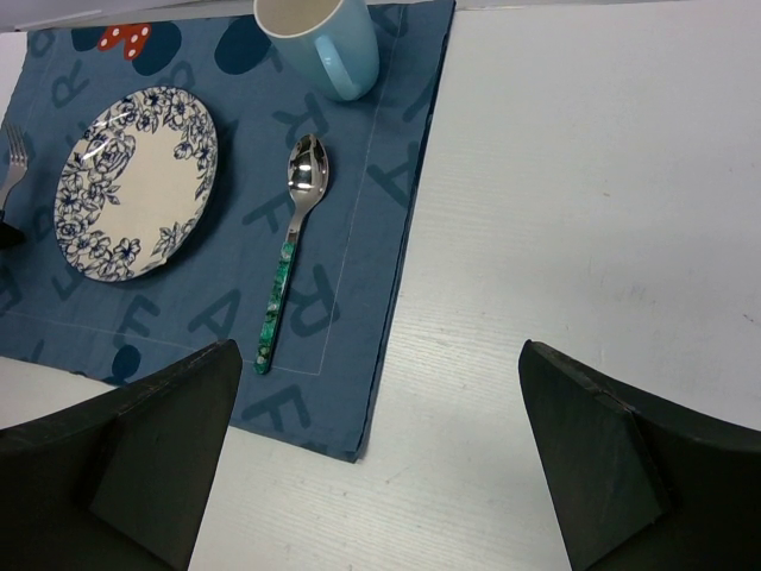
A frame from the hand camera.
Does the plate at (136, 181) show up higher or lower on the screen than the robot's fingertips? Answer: In the camera image, the plate at (136, 181) appears higher than the robot's fingertips.
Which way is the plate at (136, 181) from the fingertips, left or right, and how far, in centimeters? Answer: Around 25.8 cm left.
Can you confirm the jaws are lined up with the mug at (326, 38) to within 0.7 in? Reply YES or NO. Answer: NO.
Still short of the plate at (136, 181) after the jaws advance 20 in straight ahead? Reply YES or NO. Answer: NO.
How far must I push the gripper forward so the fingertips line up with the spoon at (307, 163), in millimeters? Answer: Around 263 mm to go.
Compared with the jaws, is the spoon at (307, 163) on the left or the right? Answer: Hmm, left.
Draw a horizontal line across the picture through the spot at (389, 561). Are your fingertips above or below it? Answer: The fingertips appear above the spot at (389, 561) in the picture.
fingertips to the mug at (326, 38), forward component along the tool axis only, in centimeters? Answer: Still 27.7 cm.
